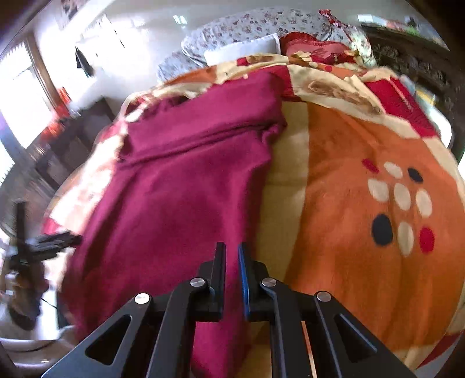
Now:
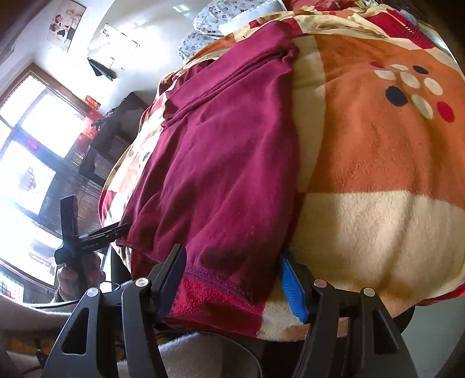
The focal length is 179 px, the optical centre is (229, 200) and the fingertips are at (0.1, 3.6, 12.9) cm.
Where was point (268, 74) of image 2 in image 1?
[241, 155]
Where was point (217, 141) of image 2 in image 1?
[164, 240]
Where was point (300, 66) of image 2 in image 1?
[283, 151]
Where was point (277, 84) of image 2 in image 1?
[248, 181]
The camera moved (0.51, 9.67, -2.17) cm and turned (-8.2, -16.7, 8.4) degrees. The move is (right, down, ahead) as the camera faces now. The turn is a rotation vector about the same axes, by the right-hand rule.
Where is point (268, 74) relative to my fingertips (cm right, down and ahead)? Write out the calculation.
In image 1: (241, 155)
Lens distortion: too large to triangulate
Estimated depth ≈ 21.4 cm
Right of the camera ≈ 5.8 cm
Down from the camera ≈ -18.7 cm
Offset = (right, down, depth) − fingertips = (5.8, -18.7, 21.4) − (0.1, 3.6, 12.9) = (5.7, -22.3, 8.5) cm
Would closing now pinch that exact spot? no
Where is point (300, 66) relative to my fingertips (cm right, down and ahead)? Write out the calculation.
In image 1: (283, 151)
Lens distortion: too large to triangulate
Estimated depth ≈ 19.6 cm
Right of the camera ≈ 10.7 cm
Down from the camera ≈ -20.1 cm
Offset = (right, down, depth) − fingertips = (10.7, -20.1, 19.6) − (0.1, 3.6, 12.9) = (10.6, -23.7, 6.7) cm
Would closing now pinch that exact spot? no
